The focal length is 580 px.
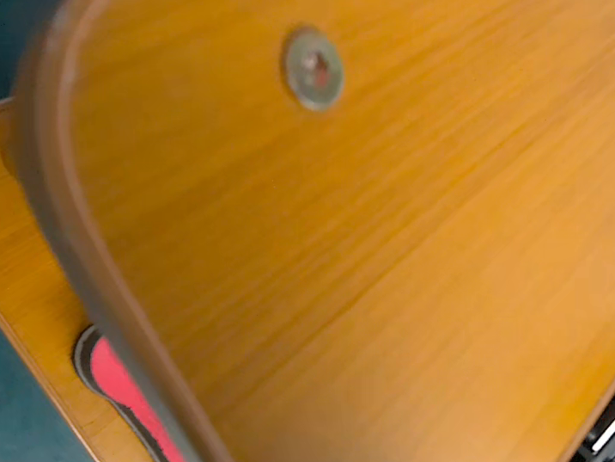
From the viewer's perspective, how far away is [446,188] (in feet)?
0.261

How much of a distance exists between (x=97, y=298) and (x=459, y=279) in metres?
0.049

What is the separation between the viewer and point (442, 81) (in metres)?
0.080

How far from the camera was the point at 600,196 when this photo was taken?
10.5cm

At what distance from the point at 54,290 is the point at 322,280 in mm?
138

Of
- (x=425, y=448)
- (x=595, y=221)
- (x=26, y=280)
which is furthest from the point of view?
(x=26, y=280)

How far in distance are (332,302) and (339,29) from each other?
0.029 m

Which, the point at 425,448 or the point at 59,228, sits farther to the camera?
the point at 425,448

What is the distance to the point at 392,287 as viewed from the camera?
73 millimetres

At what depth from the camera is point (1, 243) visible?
0.566ft

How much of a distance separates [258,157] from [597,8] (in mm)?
75

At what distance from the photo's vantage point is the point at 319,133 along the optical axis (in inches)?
2.65

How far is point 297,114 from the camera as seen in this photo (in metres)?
0.066

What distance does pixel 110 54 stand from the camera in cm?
5.5

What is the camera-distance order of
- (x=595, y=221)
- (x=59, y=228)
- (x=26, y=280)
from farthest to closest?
1. (x=26, y=280)
2. (x=595, y=221)
3. (x=59, y=228)

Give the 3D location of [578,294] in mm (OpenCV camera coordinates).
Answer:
(48, 11, 99)

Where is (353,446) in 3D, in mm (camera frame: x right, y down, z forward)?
(6, 25, 69)

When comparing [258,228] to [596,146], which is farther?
[596,146]

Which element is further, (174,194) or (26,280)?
(26,280)

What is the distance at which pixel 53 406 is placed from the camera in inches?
7.19

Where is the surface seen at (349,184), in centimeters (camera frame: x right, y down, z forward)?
(0.5, -0.5, 7.0)

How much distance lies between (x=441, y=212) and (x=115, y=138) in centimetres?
4.3
